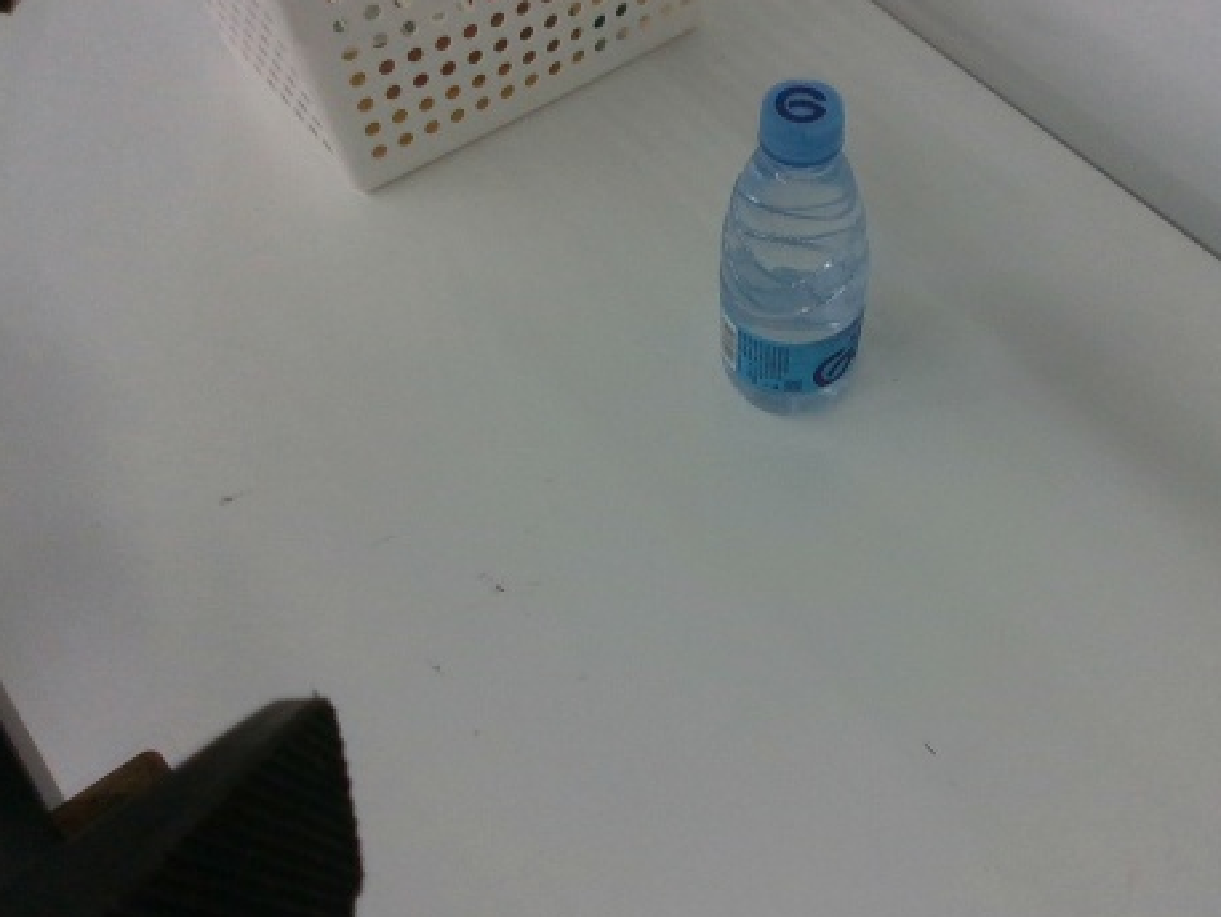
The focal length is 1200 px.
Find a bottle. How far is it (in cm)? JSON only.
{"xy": [795, 246], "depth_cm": 49.0}
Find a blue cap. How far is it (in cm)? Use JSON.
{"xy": [801, 123], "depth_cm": 45.1}
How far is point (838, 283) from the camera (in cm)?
51.2
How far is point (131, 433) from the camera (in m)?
0.555
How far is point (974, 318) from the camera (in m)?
0.610
